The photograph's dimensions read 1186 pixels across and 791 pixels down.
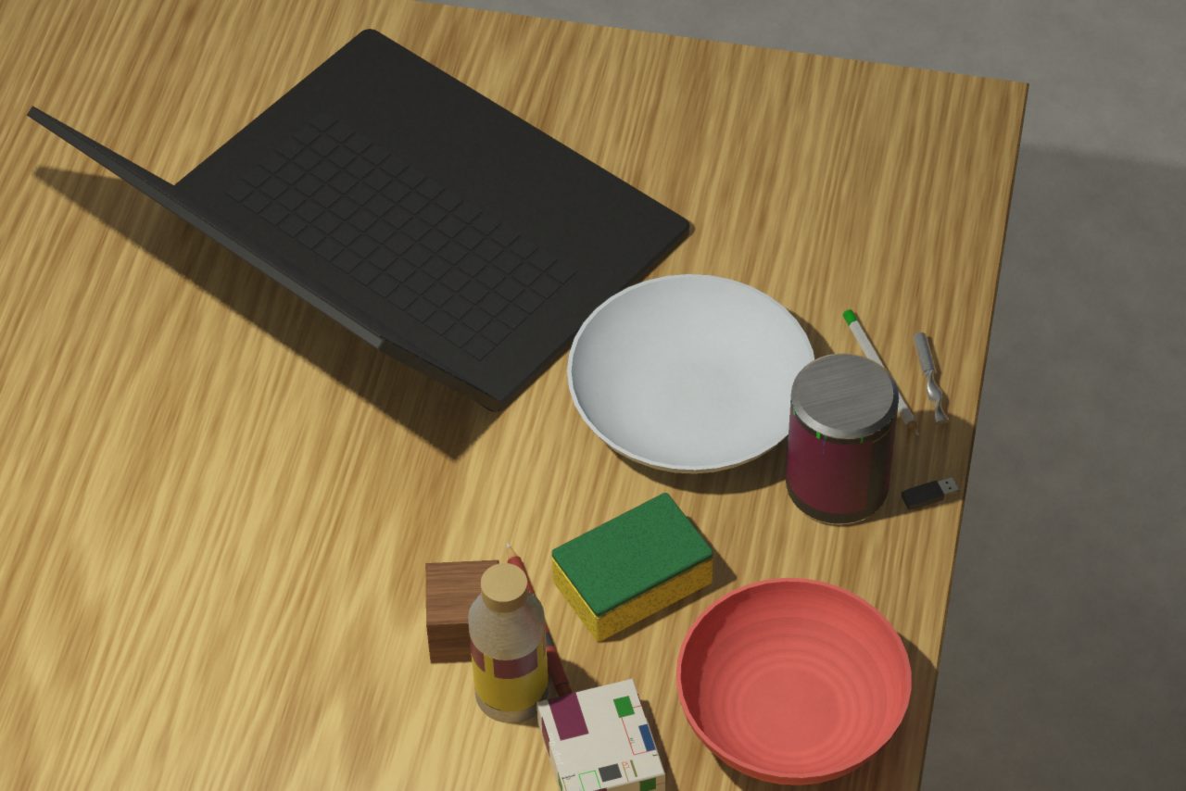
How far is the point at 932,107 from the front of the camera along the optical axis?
229.0 centimetres

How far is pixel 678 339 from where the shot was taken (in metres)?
2.139

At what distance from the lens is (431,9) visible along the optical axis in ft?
7.762

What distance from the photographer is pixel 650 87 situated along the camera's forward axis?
2308 mm

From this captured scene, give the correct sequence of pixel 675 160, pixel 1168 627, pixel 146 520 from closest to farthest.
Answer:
pixel 146 520
pixel 675 160
pixel 1168 627

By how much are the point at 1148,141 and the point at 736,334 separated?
1.314 meters

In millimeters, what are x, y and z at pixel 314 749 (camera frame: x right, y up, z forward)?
(-187, -238, 1939)

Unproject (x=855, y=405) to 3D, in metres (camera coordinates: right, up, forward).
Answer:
(0.180, -0.007, 1.971)

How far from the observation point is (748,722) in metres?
1.941

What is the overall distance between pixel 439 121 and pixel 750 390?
355mm

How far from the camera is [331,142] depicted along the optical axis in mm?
2260

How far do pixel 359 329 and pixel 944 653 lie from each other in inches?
44.82

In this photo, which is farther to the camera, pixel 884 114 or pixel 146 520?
pixel 884 114

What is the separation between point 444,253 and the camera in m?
2.188

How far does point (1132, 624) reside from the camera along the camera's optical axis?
290.8 centimetres

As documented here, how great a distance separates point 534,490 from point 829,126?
42.0 centimetres

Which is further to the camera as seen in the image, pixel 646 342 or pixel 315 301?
pixel 646 342
